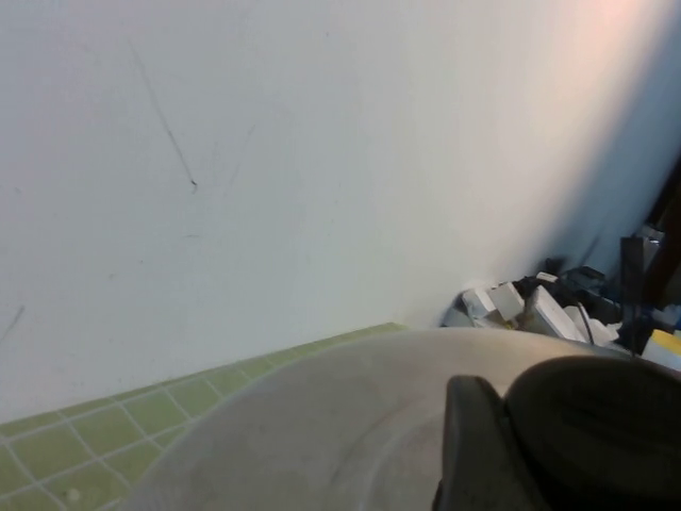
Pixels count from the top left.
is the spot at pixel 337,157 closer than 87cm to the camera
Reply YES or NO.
YES
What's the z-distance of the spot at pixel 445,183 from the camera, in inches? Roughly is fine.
30in
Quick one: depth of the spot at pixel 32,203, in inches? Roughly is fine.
15in
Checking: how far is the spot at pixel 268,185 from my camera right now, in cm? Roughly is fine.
55cm
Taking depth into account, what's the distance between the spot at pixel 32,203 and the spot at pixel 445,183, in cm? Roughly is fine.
49cm
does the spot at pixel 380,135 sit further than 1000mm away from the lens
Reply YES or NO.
NO
